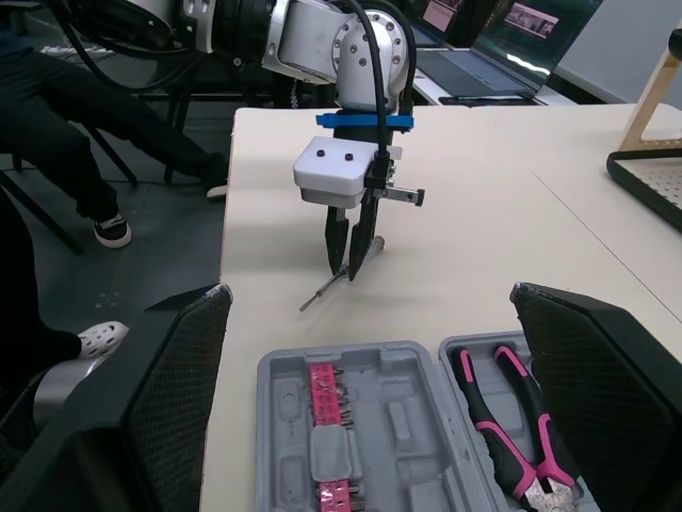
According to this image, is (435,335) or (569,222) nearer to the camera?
(435,335)

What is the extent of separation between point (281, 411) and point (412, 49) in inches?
10.36

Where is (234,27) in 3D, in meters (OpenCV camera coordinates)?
(-0.076, -0.165, 0.292)

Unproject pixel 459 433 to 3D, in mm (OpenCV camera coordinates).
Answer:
(70, 102, 245)

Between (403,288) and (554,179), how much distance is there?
33.0cm

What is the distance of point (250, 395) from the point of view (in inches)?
11.11

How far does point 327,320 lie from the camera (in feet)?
1.134

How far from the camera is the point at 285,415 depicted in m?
0.266

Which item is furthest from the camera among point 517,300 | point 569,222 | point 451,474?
point 569,222

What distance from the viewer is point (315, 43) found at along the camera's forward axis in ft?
0.980

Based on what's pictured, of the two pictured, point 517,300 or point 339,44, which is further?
point 339,44

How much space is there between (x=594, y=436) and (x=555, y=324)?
2.2cm

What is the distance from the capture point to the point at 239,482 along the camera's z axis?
0.240 metres

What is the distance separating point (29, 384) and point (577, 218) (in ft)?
1.963

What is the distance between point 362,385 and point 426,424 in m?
0.050

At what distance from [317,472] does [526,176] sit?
1.614 ft

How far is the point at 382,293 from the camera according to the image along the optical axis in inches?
14.69

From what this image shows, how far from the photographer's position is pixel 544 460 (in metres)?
0.237

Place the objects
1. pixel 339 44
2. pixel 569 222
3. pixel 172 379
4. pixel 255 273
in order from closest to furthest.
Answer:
pixel 172 379, pixel 339 44, pixel 255 273, pixel 569 222

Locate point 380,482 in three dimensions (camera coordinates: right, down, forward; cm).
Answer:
(2.2, 12.8, 23.9)

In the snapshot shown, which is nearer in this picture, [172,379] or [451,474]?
[172,379]

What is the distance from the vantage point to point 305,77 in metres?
0.325

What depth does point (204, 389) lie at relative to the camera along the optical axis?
8.3 centimetres
